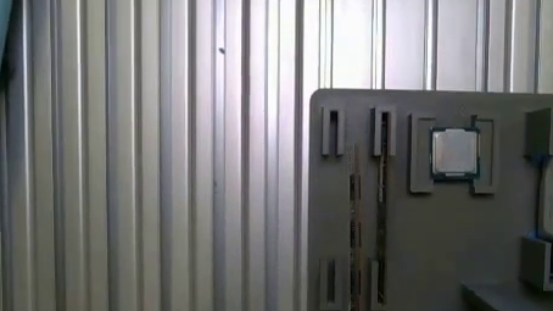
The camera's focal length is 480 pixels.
what move in the camera's directions, left/right, up/down and forward/back, gets the grey holder @ (x=441, y=254) to where the small square processor chip @ (x=456, y=153) is? In meters, please. Count right and up and forward as positive. Answer in JSON.
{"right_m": 0.007, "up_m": 0.074, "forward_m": -0.015}
Does the small square processor chip come in wider than 0.08 m? Answer in JSON.
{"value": false}
